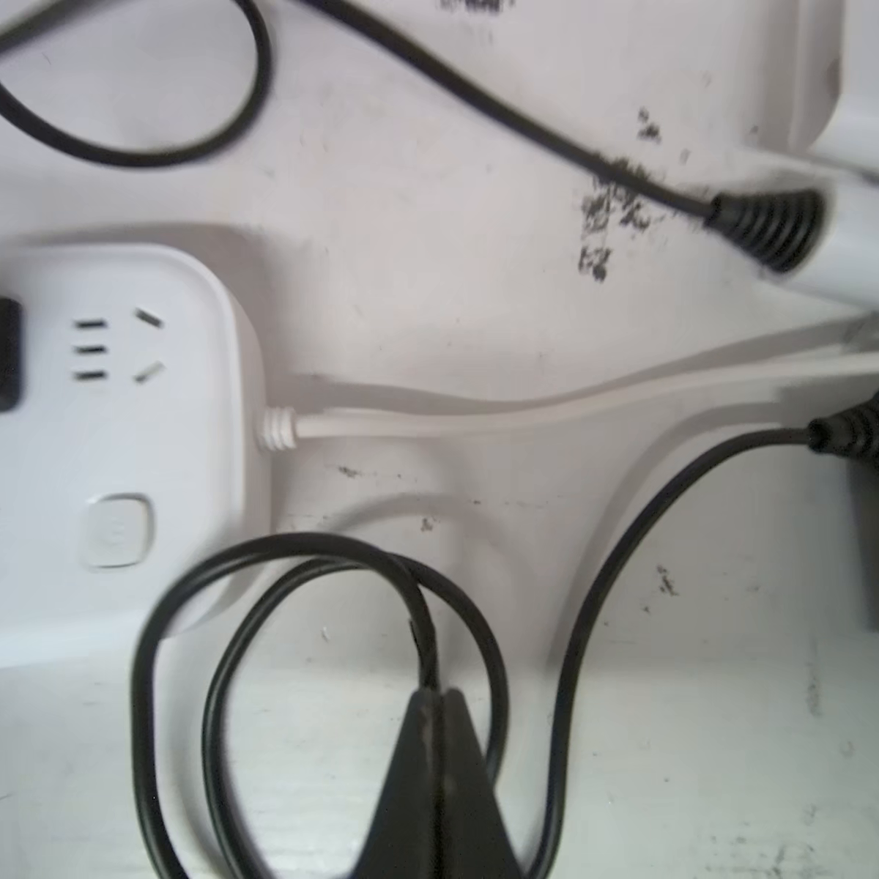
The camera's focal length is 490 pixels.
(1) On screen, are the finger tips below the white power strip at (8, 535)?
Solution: Yes
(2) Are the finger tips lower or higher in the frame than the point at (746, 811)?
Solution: Higher
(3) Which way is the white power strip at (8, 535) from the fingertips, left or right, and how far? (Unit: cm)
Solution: 10.2 centimetres left
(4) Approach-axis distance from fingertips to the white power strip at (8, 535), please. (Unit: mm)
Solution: Approximately 31 millimetres
